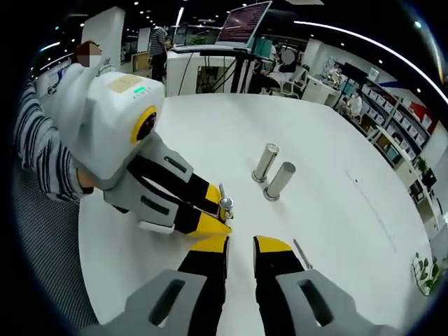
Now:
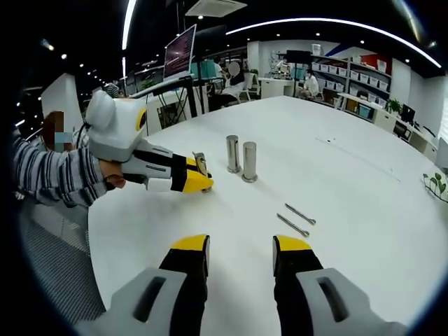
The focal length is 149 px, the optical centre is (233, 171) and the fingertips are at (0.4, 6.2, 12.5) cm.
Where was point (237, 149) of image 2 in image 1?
[272, 161]
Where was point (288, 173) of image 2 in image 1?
[310, 203]
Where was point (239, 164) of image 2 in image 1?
[266, 175]
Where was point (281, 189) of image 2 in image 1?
[297, 218]
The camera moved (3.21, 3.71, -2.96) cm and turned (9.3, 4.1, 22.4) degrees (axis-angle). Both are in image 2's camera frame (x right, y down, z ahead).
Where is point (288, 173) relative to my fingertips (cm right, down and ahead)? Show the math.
In image 1: (310, 203)
Lens distortion: significant, but it mostly cancels in the depth
With the camera's turn undone = (310, 203) rotated by (-9.3, -4.1, -22.4) degrees = (310, 197)
Parallax in y = 197 - 173 = 24 px
Pixels from centre = 197 - 171 = 26 px
Depth = (focal length · move down - pixels from centre · move ahead) / parallax = (149 · 3.71 - 26 · (-2.96)) / 24 = (552.79 - (-76.96)) / 24 = 629.75 / 24 = 26.2 cm
Right of the camera ≈ 10.3 cm
Down from the camera ≈ 0.3 cm
Offset = (right, down, depth) - fingertips = (10.3, 0.3, 26.2) - (0.4, 6.2, 12.5) = (9.9, -5.9, 13.7) cm
Between the fingers? no
